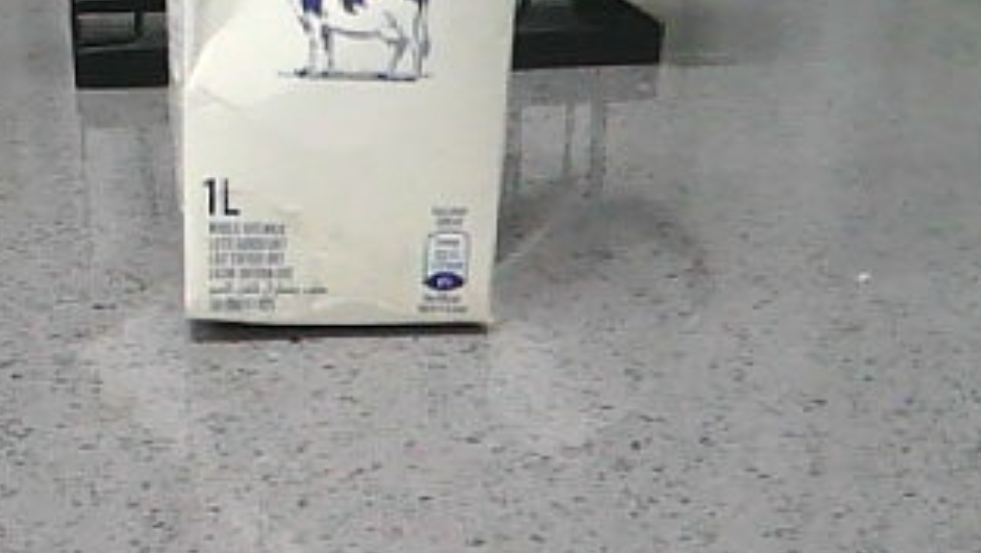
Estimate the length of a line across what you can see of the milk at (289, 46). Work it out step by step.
Actual size ≈ 7.3 cm
Endpoints: (170, 46), (510, 46)
Apparent size = 510 − 170 = 340 px
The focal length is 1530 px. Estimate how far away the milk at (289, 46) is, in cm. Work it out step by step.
Depth = focal length × actual size / apparent size = 1530 × 7.3 / 340 = 32.9 cm
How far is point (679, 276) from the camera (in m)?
0.395
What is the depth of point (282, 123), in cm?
33.6
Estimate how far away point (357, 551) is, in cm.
27.7
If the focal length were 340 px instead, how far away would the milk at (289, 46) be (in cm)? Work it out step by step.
Depth = focal length × actual size / apparent size = 340 × 7.3 / 340 = 7.3 cm
